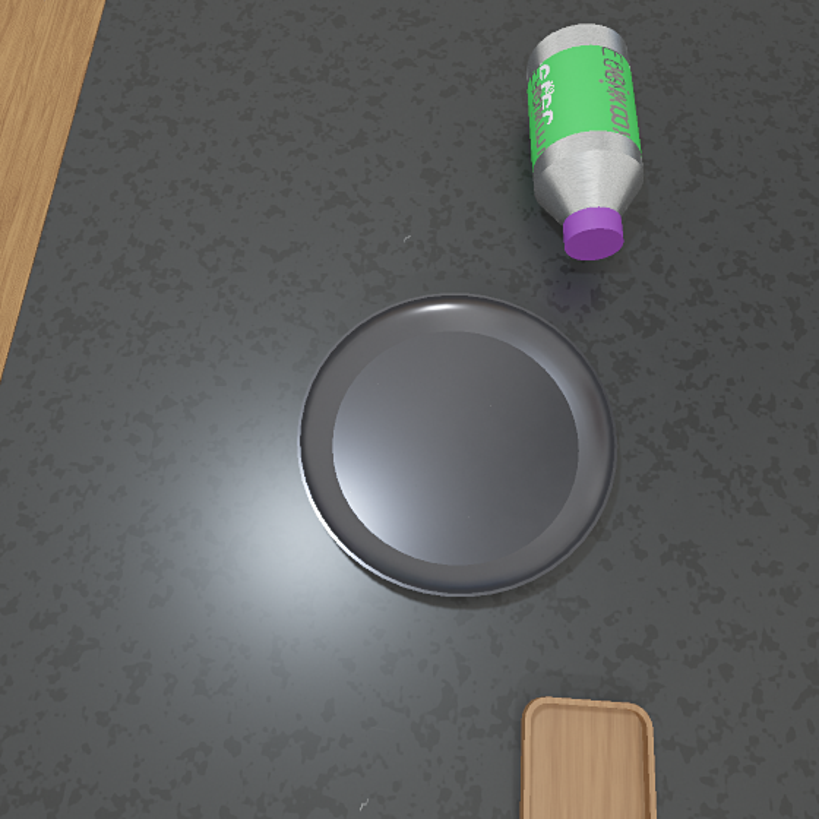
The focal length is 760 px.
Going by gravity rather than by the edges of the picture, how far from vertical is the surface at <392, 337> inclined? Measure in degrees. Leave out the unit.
65
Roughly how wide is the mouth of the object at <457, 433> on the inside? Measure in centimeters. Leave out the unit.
15
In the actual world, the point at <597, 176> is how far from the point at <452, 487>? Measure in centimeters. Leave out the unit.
17
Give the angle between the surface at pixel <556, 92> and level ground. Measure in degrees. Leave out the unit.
40
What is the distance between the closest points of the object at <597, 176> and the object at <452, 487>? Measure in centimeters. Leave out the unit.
4
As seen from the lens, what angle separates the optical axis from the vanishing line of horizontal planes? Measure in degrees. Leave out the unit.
69
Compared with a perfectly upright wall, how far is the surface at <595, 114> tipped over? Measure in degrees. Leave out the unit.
89
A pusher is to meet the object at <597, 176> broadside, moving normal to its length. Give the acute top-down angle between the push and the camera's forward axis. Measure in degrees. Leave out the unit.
90
